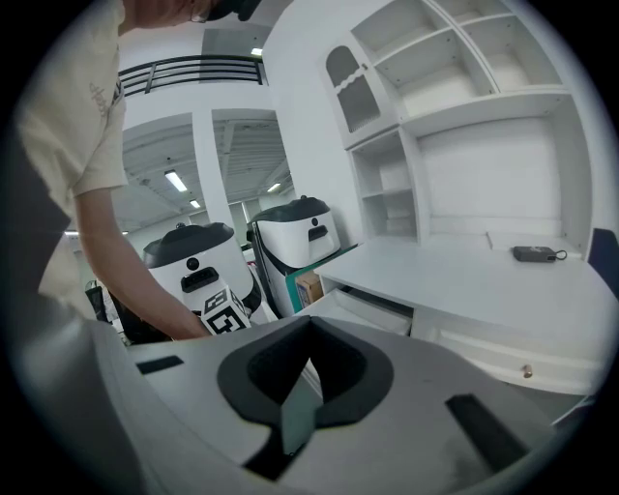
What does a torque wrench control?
How tightly a fastener is turned.
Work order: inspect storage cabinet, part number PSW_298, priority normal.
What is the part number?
PSW_298
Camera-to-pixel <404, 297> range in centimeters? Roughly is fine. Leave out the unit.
30
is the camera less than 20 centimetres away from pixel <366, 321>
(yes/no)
No.
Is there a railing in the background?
Yes, a black one.
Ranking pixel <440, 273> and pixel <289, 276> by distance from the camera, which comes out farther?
pixel <289, 276>
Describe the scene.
A white desk with shelves above it stands against a white wall, with a small dark object on its top. On the left, a person in a light short-sleeved shirt reaches down near two white machines with dark tops. A gripper with dark jaws is in the foreground.
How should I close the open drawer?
Push its front in gently, keeping fingers clear.
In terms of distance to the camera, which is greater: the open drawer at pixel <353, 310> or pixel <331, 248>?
pixel <331, 248>
